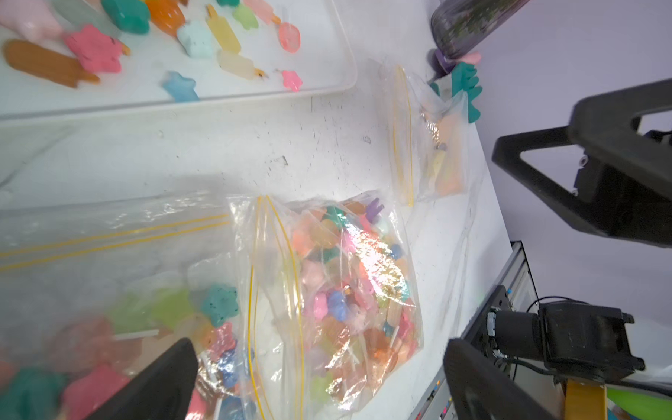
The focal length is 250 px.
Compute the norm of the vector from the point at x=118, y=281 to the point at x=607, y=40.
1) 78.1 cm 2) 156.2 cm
1

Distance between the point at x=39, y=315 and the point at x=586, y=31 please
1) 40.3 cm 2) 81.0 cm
2

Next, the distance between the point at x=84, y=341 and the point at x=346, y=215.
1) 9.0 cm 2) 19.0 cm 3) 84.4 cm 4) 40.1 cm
2

